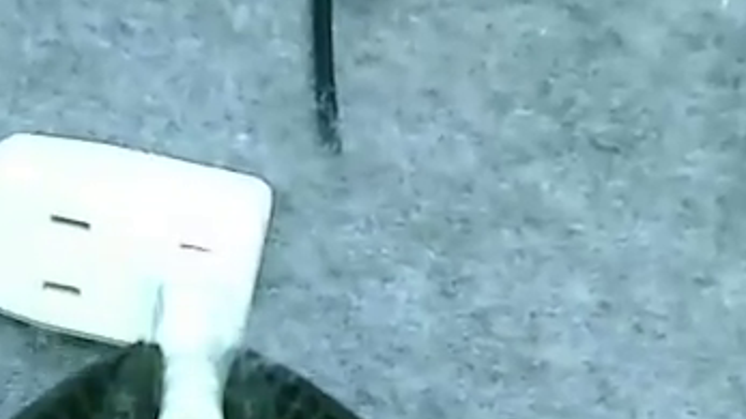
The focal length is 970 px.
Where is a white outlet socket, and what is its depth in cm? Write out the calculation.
Location: (117, 241)
Opposite edges: (75, 333), (116, 146)
Apparent size = √((116 - 75)² + (333 - 146)²) = 191 px
Real size ≈ 3.3 cm
Depth = focal length · real size / apparent size = 970 · 3.3 / 191 = 16.8 cm
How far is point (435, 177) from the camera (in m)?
0.169
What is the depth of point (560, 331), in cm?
17.5
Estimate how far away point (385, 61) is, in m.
0.165
